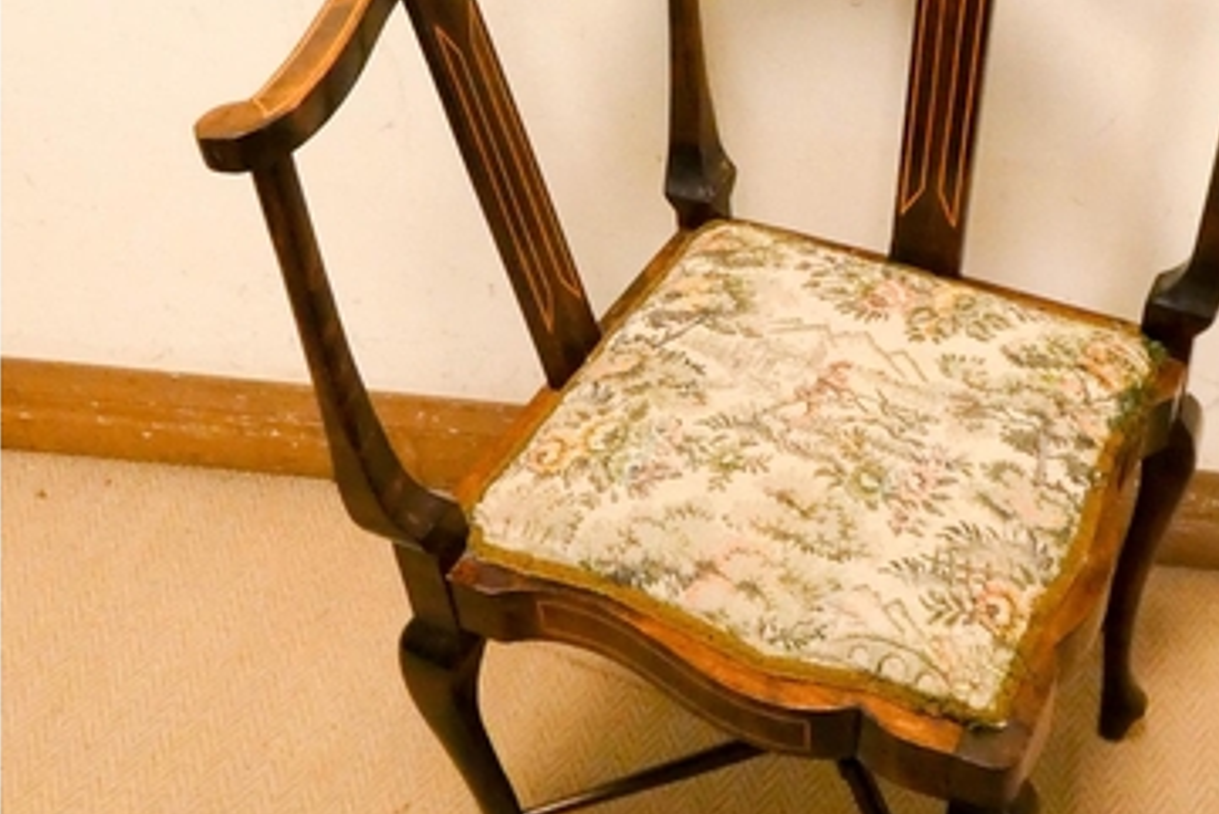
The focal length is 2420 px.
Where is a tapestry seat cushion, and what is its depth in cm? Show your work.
Position in the image: (828, 467)
Endpoints: (511, 461), (1112, 467)
Size in pixels = √((1112 - 511)² + (467 - 461)²) = 601 px
True size ≈ 36.7 cm
Depth = focal length · true size / size in pixels = 2420 · 36.7 / 601 = 147.8 cm
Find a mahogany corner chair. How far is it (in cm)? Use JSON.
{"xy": [774, 359], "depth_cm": 154.4}
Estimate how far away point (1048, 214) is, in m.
1.816
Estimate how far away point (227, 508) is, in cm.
211.1
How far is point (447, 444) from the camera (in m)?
2.092
